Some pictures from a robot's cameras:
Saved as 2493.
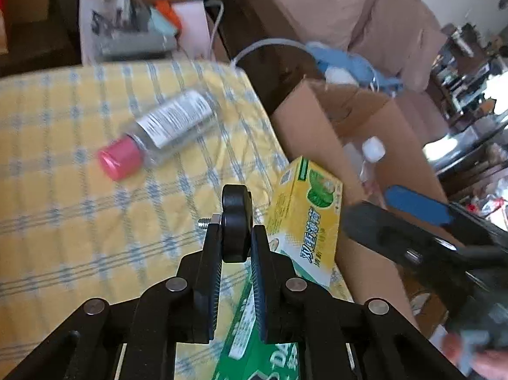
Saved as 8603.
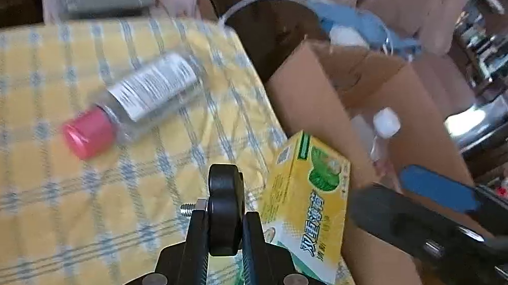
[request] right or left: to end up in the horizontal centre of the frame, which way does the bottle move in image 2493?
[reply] right
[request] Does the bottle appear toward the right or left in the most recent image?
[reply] left
